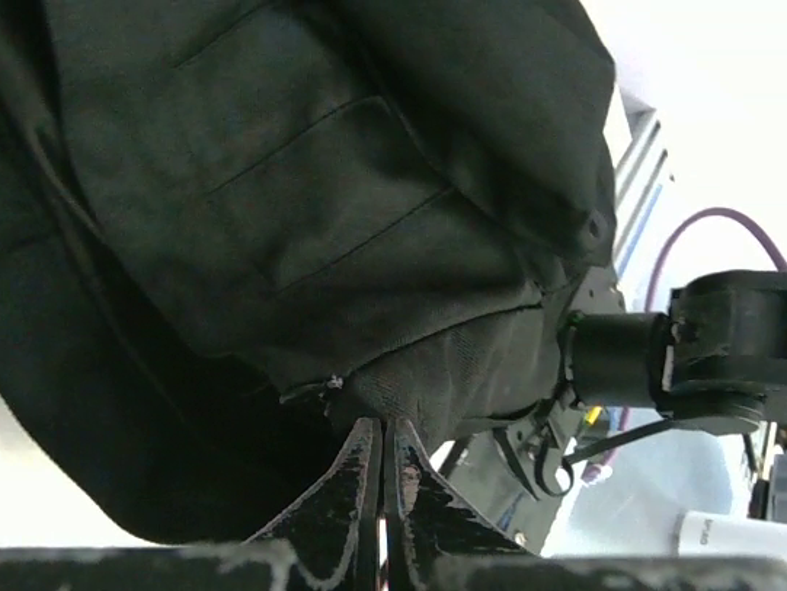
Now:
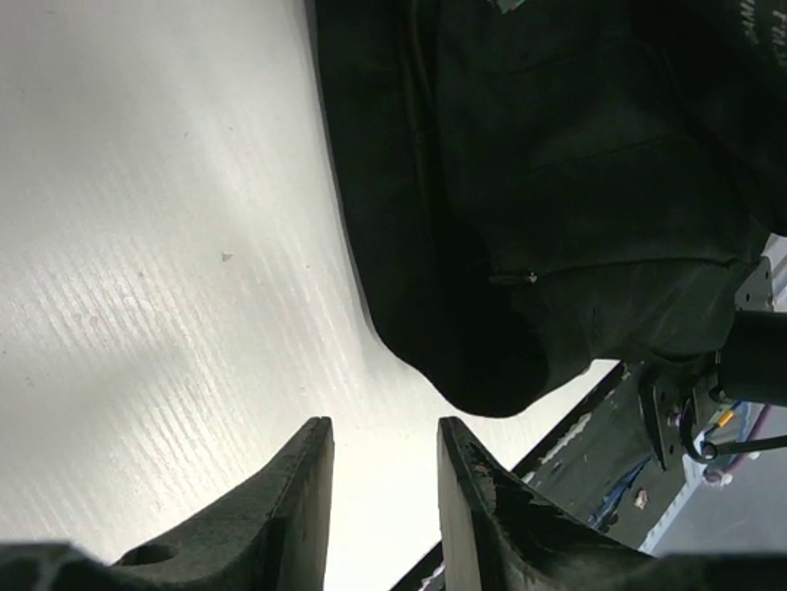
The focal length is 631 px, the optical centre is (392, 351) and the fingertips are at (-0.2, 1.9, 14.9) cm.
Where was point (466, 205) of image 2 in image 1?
[217, 346]
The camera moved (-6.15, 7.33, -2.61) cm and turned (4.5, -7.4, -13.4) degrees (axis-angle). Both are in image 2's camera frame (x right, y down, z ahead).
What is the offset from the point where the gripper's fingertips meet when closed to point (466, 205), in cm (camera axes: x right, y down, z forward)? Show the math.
In image 1: (217, 346)
Lens distortion: small
With the camera's turn undone = (217, 346) rotated by (-4.5, 7.4, 13.4) degrees = (302, 365)
Shift in x = 302 - 466 = -164 px
Pixels from centre = 302 - 392 = -90 px
Depth = (focal length * move right - pixels from centre * move ahead) / shift = (631 * (-6.15) - (-90) * (-2.61)) / (-164) = (-3880.65 - 234.9) / (-164) = -4115.55 / (-164) = 25.1 cm
Right of the camera = (x - centre x) * depth / focal length = (466 - 392) * 25.1 / 631 = 2.9 cm
Down from the camera = (y - centre y) * depth / focal length = (205 - 351) * 25.1 / 631 = -5.8 cm
Offset = (right, down, depth) - fingertips = (2.9, -5.8, 25.1) - (-0.2, 1.9, 14.9) = (3.1, -7.7, 10.2) cm
Between the fingers? no
